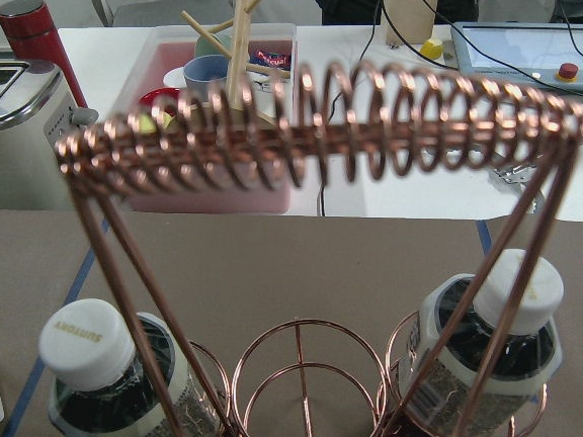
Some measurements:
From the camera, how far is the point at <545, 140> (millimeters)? 79 mm.
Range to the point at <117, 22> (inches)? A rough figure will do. 74 in.
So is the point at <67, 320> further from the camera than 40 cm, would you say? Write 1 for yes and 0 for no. 0
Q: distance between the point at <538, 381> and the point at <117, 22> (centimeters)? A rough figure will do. 204 cm.
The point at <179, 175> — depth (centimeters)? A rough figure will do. 8 cm.
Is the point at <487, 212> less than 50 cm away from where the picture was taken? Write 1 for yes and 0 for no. 0
